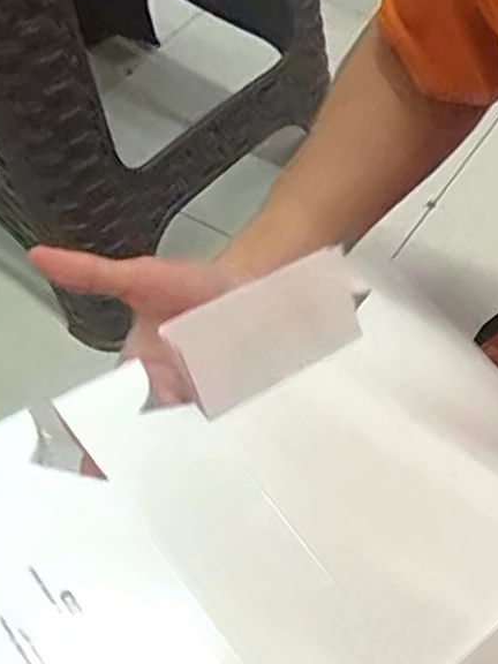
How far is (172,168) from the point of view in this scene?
23.68 inches

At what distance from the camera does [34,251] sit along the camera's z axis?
1.252ft

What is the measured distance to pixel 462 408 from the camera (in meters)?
0.394

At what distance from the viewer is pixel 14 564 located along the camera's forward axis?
0.321 m

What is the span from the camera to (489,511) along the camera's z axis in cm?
35.5

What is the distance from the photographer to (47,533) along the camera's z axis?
0.332 metres

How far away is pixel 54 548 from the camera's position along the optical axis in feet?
1.075

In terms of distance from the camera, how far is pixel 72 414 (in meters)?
0.365

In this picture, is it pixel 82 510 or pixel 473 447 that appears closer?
pixel 82 510

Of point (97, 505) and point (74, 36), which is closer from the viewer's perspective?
point (97, 505)

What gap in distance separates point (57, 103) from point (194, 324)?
0.215 m

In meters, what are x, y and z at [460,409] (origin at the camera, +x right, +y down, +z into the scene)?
(0.126, 0.047, 0.393)

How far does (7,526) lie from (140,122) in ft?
2.177

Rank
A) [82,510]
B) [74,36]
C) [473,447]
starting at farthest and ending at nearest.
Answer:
[74,36], [473,447], [82,510]

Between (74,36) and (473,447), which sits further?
(74,36)

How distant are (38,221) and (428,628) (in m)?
0.403

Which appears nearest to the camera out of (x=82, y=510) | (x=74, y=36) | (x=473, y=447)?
(x=82, y=510)

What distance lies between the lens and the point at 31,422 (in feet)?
1.177

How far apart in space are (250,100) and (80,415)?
364mm

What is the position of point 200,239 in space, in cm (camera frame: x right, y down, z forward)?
(-4.4, -8.4, 72.3)

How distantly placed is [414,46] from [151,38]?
56.2 cm

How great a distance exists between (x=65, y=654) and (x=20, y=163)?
0.338 m

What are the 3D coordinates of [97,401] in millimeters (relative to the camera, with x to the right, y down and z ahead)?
(-77, 39, 371)
